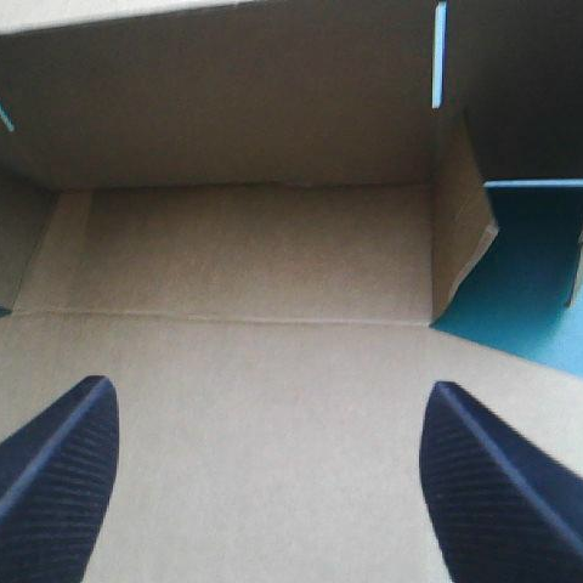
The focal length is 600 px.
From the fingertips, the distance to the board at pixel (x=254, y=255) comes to 27.5 centimetres.
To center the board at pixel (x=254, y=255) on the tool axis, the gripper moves 0.8 centimetres left and 6.2 centimetres down.
